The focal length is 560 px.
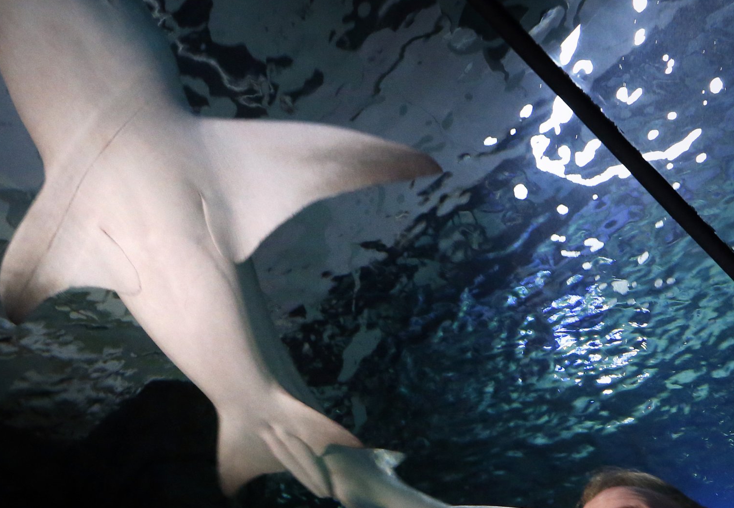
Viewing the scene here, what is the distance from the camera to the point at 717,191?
7.22 metres

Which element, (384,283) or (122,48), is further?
(384,283)

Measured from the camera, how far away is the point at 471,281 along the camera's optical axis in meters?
7.27

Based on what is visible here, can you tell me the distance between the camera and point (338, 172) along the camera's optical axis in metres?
2.60

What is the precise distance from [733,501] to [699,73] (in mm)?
24145

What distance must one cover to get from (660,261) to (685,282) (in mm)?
1059

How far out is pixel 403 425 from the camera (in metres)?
10.2

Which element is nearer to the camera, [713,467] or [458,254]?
[458,254]

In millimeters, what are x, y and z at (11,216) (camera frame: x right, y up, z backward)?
(-3174, 327, -4983)

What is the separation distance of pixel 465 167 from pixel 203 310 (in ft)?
11.3

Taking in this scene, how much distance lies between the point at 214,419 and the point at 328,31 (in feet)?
18.9

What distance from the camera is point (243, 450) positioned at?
3.95m

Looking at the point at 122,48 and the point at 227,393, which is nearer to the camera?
the point at 122,48

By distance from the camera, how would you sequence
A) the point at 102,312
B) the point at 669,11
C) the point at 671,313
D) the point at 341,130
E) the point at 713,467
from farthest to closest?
the point at 713,467
the point at 671,313
the point at 102,312
the point at 669,11
the point at 341,130

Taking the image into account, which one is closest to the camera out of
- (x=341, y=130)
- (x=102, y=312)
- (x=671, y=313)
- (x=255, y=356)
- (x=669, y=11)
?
(x=341, y=130)

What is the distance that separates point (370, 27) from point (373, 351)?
4896 mm

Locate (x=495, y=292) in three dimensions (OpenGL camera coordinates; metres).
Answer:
(1.76, -0.54, -7.63)

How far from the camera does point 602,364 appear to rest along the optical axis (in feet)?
34.4

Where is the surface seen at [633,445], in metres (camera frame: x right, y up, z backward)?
(6.92, -5.00, -14.25)

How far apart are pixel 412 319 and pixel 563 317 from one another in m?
2.64

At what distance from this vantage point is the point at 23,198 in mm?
4784

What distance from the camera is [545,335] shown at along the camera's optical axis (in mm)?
8997

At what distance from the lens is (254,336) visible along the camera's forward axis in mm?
3237
